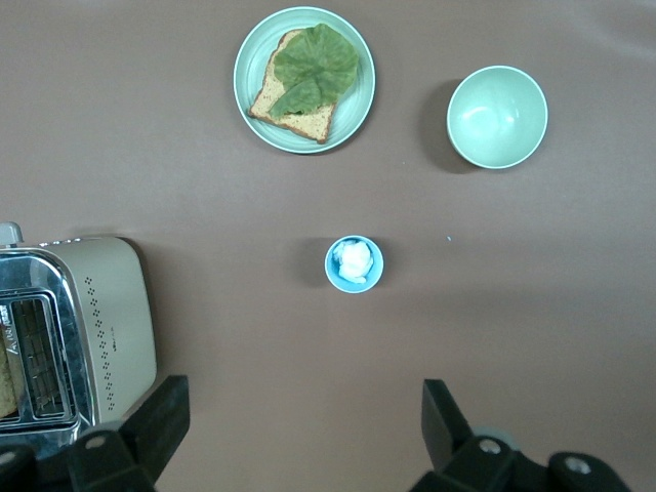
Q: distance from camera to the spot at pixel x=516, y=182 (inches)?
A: Close to 23.3in.
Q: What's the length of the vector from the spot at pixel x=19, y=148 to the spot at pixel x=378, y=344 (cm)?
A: The distance is about 62.2cm.
